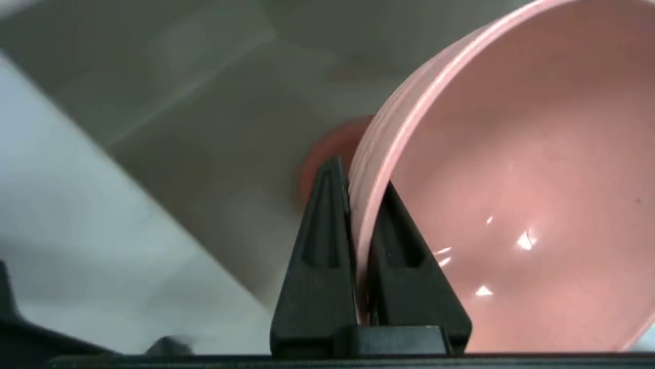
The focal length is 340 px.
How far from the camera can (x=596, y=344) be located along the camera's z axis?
143 mm

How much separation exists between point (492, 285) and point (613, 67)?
0.101m

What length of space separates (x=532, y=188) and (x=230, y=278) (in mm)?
292

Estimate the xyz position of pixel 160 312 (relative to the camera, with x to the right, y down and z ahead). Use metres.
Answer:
(-0.169, 0.120, 0.335)

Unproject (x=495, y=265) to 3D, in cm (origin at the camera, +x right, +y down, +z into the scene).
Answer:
(8.0, 3.5, 16.1)

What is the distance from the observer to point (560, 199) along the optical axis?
15.5cm

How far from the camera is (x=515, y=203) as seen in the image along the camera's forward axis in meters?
0.158

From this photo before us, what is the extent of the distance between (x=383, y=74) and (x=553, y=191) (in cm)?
38.4

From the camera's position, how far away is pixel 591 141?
14.4 cm

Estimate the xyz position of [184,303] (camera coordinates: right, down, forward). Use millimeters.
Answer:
(-145, 113, 338)

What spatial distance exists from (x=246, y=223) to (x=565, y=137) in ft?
1.063

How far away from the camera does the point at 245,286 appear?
0.341 metres

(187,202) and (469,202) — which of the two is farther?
(187,202)

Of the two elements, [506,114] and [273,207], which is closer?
[506,114]

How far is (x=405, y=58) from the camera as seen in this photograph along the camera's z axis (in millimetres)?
455

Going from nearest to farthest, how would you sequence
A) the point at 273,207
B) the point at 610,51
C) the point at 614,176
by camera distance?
1. the point at 610,51
2. the point at 614,176
3. the point at 273,207

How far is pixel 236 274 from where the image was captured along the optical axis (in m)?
0.352

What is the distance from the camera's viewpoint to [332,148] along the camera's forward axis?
1.322 feet

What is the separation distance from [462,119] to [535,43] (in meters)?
0.034

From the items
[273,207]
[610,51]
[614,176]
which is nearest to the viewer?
[610,51]

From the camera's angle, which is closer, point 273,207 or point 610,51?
point 610,51

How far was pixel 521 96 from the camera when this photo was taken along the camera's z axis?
0.133 meters

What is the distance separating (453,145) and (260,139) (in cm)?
34.2
